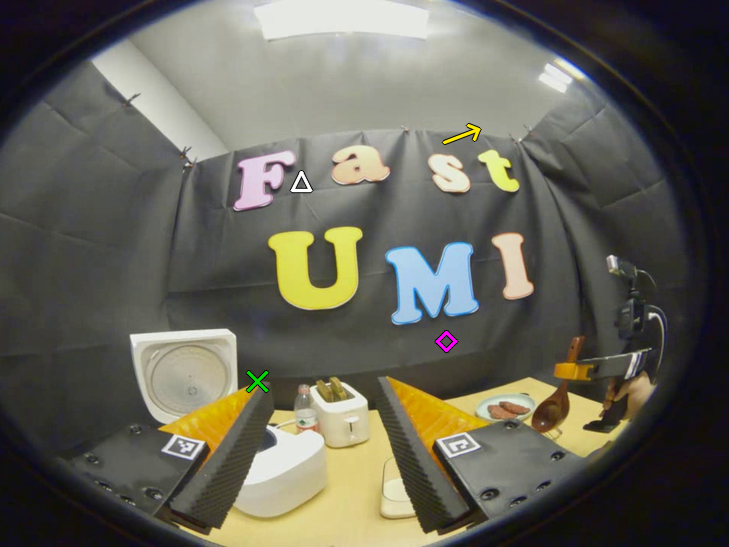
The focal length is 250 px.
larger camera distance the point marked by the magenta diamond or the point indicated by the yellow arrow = the point indicated by the yellow arrow
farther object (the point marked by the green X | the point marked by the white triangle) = the point marked by the white triangle
